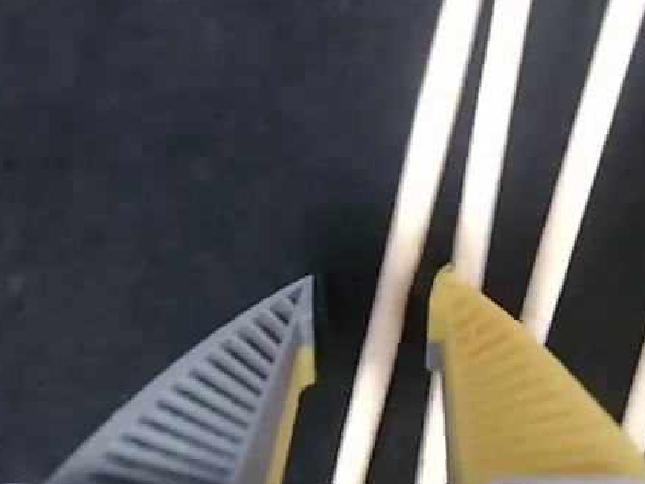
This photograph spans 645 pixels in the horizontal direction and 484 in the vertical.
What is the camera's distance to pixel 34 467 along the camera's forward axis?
143 millimetres

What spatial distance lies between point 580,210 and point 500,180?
17mm

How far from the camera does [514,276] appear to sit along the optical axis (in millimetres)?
129

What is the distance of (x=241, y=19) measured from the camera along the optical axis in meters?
0.11

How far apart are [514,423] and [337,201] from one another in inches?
1.99

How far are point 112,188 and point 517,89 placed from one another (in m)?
0.07

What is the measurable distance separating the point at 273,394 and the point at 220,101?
0.05 m

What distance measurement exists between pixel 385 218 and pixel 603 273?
0.04 meters

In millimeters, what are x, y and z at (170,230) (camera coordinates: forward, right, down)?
(124, -28, -2)

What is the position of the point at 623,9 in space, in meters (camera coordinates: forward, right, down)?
(0.109, 0.052, -0.040)

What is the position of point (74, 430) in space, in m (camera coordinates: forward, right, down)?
(0.140, -0.050, 0.038)

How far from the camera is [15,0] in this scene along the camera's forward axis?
0.11 meters

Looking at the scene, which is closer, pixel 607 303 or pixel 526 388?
pixel 526 388

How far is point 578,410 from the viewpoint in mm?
92

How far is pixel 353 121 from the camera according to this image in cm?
11.6

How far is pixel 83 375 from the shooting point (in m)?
0.14

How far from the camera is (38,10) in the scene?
10.9 centimetres

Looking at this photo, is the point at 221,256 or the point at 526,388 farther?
the point at 221,256

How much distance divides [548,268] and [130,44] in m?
0.09

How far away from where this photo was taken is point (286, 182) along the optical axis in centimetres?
12.0

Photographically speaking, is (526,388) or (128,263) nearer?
(526,388)
